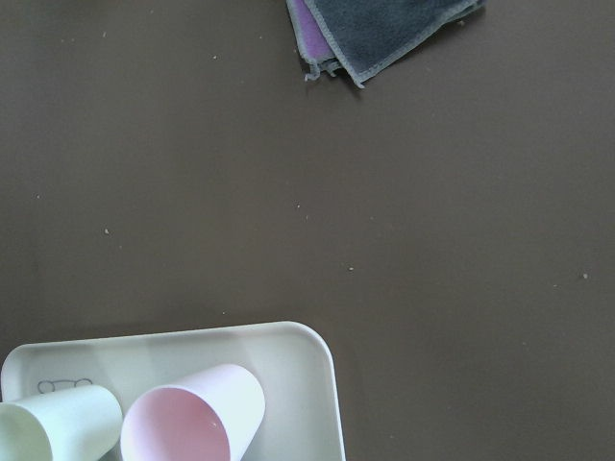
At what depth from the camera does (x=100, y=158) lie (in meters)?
0.382

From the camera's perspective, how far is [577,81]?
285 millimetres

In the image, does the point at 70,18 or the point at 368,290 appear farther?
the point at 70,18

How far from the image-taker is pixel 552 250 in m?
0.288

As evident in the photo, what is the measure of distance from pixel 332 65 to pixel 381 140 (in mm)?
66

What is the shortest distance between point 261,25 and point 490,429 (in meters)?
0.336

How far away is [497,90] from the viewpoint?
0.977 feet

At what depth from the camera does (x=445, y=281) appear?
1.004 feet

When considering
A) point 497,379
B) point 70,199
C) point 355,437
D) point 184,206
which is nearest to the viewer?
point 497,379

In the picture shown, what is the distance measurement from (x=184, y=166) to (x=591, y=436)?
344 millimetres

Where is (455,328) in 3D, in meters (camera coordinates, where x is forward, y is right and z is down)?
(0.304, 0.101, 0.068)

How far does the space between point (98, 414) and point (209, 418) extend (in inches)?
4.71

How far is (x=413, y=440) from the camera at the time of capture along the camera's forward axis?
311 millimetres

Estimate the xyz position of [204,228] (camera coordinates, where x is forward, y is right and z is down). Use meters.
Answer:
(0.355, -0.084, -0.001)

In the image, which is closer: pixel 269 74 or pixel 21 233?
pixel 269 74

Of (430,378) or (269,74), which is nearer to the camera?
(430,378)

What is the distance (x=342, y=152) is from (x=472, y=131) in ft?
0.296

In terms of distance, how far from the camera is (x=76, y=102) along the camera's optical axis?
0.390 m

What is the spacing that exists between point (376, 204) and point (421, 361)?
0.377ft

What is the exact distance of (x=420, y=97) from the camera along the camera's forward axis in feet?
1.021

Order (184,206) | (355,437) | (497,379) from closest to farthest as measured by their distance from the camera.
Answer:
(497,379) < (355,437) < (184,206)

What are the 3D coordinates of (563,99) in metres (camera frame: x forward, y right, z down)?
(0.287, 0.165, -0.084)

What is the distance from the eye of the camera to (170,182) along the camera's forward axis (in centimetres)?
36.4
